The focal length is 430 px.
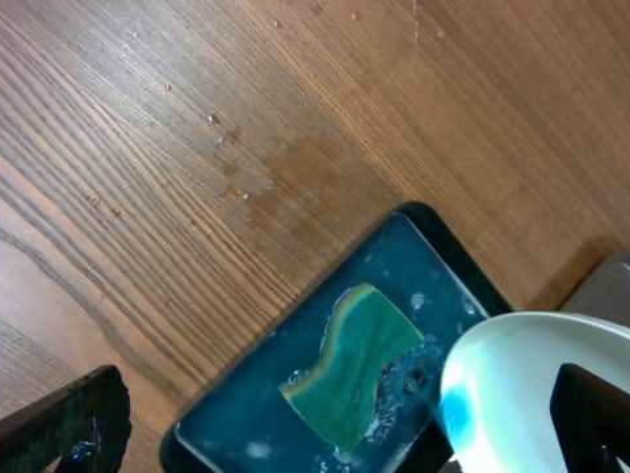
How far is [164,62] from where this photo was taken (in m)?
0.321

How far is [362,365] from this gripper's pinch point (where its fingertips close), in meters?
0.274

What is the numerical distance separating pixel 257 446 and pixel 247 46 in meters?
0.315

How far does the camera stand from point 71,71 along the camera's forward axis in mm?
308

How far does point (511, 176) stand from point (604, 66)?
16.0 cm

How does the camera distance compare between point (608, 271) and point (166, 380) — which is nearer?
point (166, 380)

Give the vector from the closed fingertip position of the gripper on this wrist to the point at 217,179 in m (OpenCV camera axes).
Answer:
(-0.079, -0.078, 0.237)

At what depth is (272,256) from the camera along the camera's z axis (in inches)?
13.53

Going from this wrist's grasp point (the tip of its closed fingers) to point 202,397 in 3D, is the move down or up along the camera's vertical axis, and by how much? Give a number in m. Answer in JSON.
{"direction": "down", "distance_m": 0.090}

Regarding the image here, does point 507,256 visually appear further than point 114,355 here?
Yes

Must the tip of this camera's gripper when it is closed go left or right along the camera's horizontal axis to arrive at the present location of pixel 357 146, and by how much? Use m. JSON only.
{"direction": "right", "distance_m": 0.031}

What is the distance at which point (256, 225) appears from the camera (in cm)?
34.0

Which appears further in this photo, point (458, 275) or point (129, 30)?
point (458, 275)

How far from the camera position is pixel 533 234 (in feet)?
1.304

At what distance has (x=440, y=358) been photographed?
37.2 centimetres

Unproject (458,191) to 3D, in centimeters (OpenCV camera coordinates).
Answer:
(13.1, -4.1, 37.9)

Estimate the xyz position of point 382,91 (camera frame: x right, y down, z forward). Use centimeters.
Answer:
(5.8, -12.4, 36.0)

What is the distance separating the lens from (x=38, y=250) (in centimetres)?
30.8

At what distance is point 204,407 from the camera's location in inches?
13.13

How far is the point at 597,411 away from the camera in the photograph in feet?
0.246

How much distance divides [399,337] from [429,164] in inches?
6.01

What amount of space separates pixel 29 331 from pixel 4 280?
39 mm

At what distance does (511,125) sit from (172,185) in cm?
30.5

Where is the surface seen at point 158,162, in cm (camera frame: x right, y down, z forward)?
(-11.6, -5.5, 32.3)

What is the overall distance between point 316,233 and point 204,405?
160mm
